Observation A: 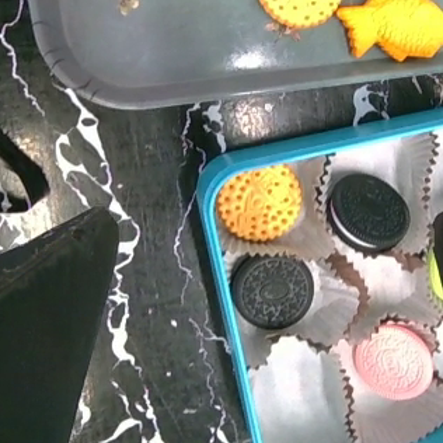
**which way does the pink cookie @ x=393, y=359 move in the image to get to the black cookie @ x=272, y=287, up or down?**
up

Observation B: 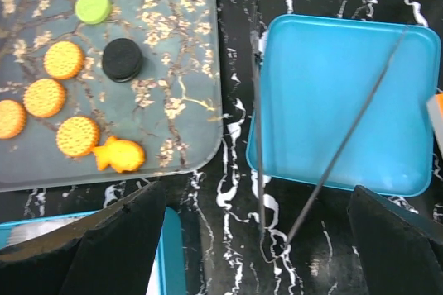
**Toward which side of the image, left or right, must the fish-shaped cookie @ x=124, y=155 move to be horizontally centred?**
right

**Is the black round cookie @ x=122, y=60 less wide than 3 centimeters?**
no

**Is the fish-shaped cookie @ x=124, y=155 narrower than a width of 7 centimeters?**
yes

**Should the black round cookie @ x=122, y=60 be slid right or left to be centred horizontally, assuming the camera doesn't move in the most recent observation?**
right

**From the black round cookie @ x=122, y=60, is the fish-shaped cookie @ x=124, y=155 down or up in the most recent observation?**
down

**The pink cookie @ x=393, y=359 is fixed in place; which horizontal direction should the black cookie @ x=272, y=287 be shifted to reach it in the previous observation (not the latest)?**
right

